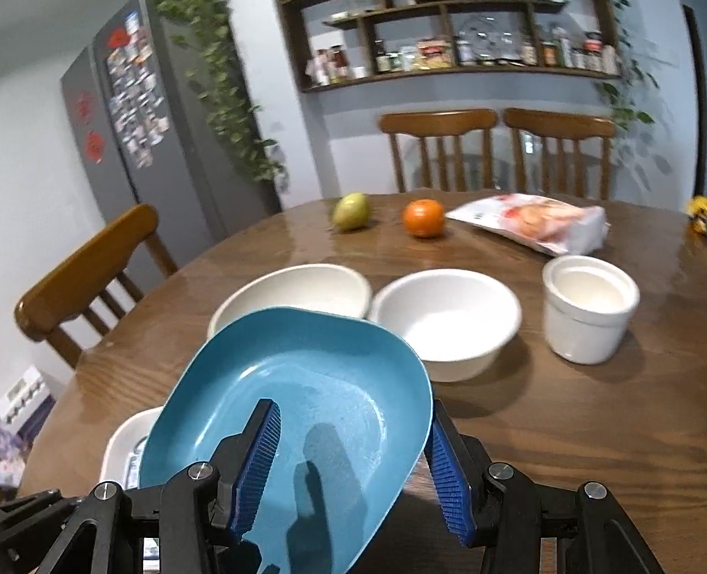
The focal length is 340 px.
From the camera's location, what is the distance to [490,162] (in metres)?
1.084

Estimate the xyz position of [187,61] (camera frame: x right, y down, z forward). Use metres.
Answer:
(-0.636, -0.902, 0.985)

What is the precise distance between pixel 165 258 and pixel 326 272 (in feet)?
1.822

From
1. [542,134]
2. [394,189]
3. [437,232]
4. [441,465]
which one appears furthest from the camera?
[394,189]

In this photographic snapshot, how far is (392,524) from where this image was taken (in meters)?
0.162

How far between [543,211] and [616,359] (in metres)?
0.212

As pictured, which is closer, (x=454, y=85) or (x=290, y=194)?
(x=454, y=85)

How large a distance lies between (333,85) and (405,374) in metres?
1.402

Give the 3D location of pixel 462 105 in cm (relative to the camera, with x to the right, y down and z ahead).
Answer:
(44.0, -74.9, 118.1)

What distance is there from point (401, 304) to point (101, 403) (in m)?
0.359

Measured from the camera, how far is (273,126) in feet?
4.447

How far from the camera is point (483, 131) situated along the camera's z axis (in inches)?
41.22

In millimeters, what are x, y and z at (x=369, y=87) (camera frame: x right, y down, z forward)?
(69, -869, 1276)

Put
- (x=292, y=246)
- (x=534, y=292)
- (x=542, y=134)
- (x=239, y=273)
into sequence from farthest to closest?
(x=542, y=134) > (x=292, y=246) > (x=239, y=273) > (x=534, y=292)

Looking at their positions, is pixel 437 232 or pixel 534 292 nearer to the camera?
pixel 534 292

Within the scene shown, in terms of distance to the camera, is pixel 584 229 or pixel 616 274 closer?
pixel 616 274

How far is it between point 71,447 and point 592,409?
0.500 metres

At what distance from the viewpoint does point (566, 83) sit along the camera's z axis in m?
0.944

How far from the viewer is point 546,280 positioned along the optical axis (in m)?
0.236

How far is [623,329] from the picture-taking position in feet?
0.664

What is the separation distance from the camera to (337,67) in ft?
3.954

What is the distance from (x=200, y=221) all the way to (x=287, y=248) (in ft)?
2.879

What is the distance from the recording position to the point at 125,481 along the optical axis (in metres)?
0.199
